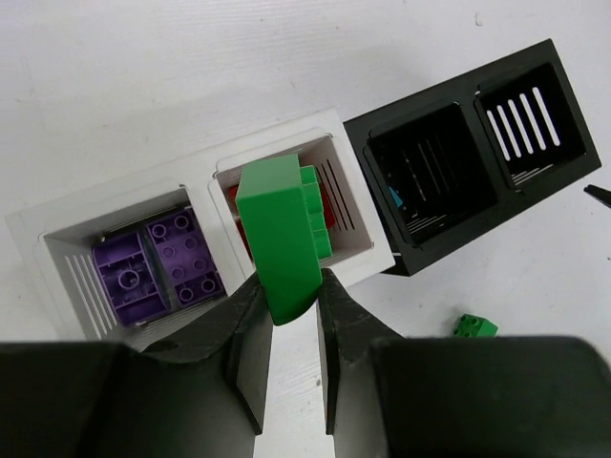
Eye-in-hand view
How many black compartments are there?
There are two black compartments.
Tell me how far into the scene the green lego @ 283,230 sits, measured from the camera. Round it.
About 4 in.
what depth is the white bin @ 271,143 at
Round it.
About 9 in.
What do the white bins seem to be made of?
They seem to be made of plastic.
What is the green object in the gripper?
It looks like a toy building brick.
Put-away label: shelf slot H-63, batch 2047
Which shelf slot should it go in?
Slot H-63
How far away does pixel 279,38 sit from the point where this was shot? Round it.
About 14 in.
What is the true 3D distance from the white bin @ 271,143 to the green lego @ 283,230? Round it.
About 5 in.
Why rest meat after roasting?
Resting helps the meat keep its juices when it is cut.
